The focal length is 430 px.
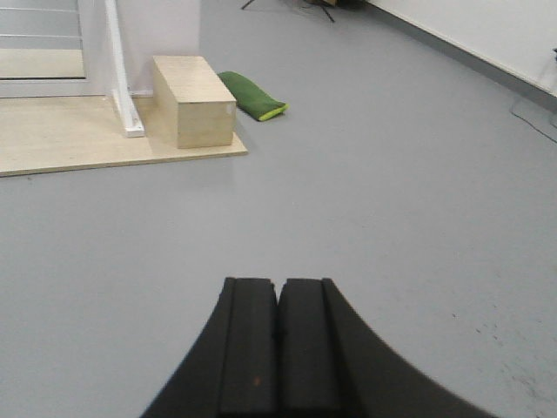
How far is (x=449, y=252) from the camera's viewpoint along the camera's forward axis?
160.4 cm

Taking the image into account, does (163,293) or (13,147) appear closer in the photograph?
(163,293)

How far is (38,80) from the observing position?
6.096ft

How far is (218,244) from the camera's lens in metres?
1.411

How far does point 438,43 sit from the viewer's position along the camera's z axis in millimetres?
3987

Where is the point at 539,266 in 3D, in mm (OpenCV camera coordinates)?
(990, 267, 1633)

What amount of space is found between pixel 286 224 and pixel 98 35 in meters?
1.152

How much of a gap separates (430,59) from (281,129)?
2.074 m

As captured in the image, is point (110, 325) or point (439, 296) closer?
point (110, 325)

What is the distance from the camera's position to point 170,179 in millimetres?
1646

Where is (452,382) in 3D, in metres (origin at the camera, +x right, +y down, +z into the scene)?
(0.476, 0.502, 1.165)

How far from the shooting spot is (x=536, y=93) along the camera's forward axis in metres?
3.164

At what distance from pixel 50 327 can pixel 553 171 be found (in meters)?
2.405

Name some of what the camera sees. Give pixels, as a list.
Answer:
- door (40, 36)

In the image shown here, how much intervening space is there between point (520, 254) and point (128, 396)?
1463 millimetres

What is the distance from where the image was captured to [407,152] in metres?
2.203

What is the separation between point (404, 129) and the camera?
243.6cm

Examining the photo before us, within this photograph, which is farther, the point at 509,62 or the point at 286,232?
the point at 509,62
